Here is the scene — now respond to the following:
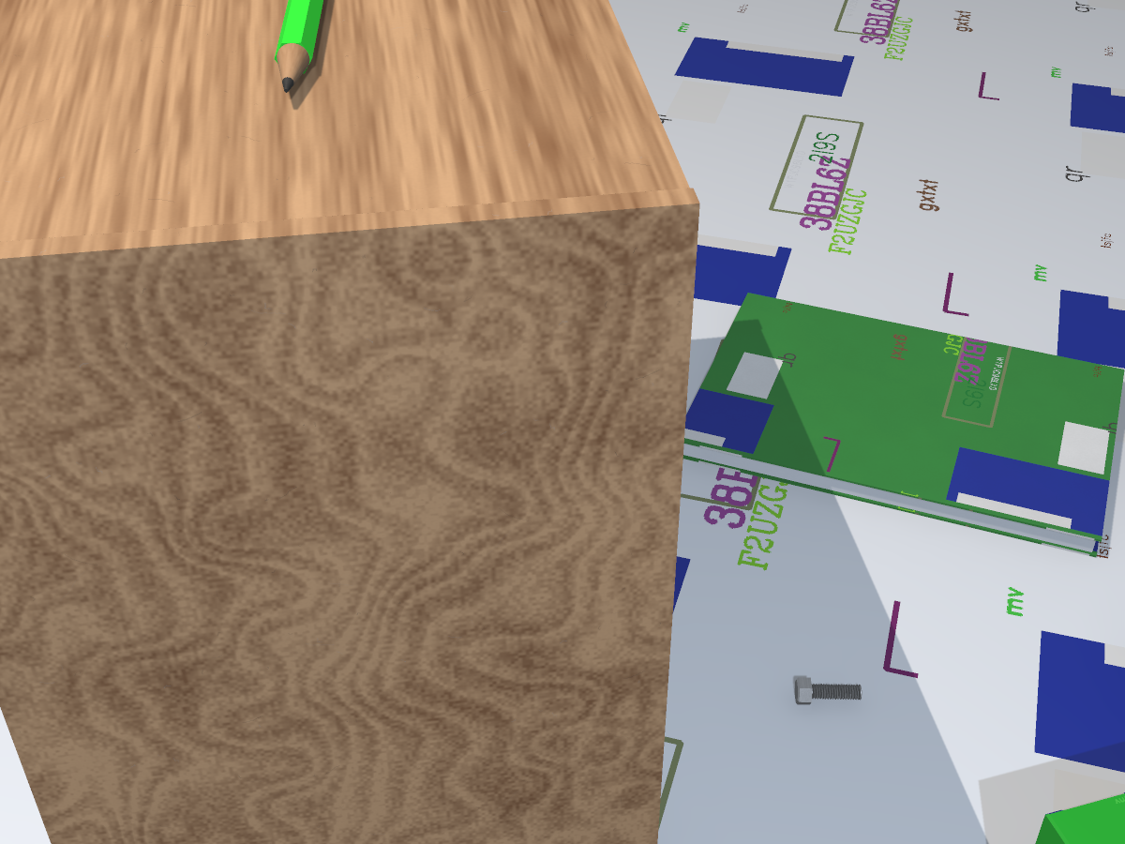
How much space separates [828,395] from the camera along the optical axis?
68.7 cm

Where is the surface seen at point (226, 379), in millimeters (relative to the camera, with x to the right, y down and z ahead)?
(-75, -9, 325)

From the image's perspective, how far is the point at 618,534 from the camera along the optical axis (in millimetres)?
373

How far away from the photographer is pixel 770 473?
25.78 inches

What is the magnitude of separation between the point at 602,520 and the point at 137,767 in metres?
0.149

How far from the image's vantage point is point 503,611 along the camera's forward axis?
1.261 ft

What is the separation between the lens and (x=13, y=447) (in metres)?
0.328

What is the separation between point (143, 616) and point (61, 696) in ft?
0.119

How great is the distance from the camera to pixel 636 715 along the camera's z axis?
16.51 inches

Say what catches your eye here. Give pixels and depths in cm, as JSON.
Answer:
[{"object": "bolt", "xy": [823, 691], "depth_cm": 55.0}]

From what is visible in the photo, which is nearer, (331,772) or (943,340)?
(331,772)

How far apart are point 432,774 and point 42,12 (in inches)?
9.36

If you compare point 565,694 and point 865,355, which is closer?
point 565,694

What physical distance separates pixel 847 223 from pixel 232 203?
22.23 inches

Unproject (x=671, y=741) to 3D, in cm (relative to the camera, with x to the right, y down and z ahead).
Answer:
(4.1, 11.8, 54.1)

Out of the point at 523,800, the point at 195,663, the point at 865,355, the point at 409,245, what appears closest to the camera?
the point at 409,245

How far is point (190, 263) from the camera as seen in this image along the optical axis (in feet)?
1.001

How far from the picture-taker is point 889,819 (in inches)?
20.23
